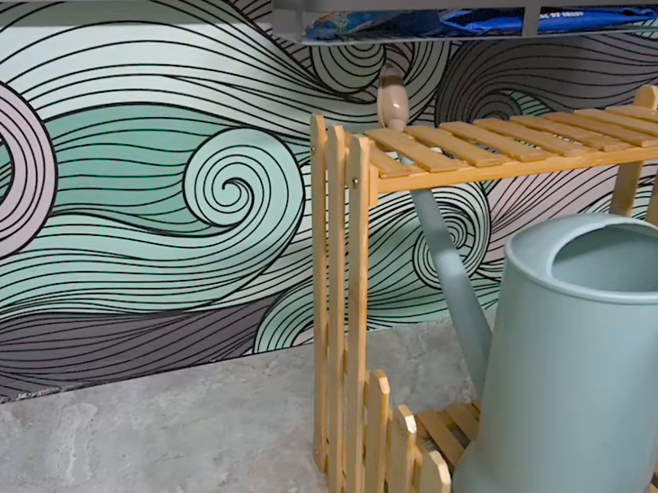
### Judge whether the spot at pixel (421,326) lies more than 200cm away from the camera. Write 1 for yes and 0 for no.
0

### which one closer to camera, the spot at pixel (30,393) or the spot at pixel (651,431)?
the spot at pixel (651,431)

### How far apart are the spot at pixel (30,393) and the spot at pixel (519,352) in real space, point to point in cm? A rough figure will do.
52cm

